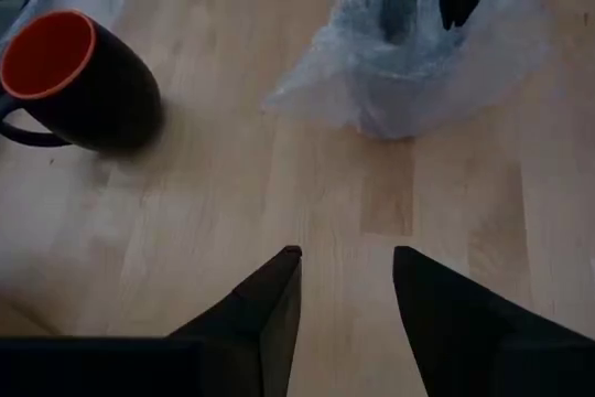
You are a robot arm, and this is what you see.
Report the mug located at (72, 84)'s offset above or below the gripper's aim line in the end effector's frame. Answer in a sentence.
The TCP, moving up or down in gripper coordinates to center on the mug located at (72, 84), needs to go 47 millimeters up.

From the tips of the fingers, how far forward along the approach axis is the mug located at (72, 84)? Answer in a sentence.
In the gripper's forward direction, the gap from the tips to the mug located at (72, 84) measures 190 millimeters.

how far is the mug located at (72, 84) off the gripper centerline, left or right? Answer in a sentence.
With respect to the gripper tips, the lateral displacement of the mug located at (72, 84) is 197 millimeters to the left.

